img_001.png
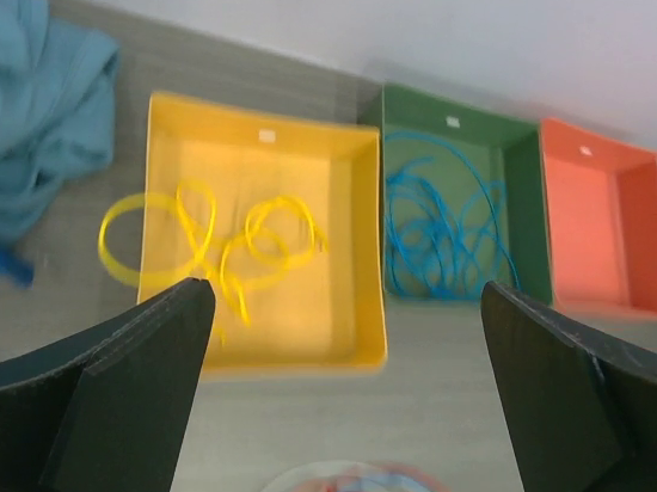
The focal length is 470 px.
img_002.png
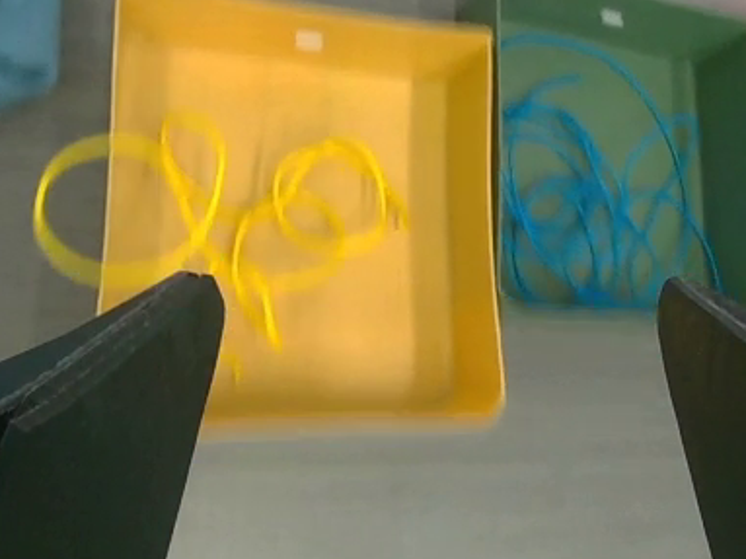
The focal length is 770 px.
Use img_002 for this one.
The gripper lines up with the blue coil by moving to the right.
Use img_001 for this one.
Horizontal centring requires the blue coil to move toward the left.
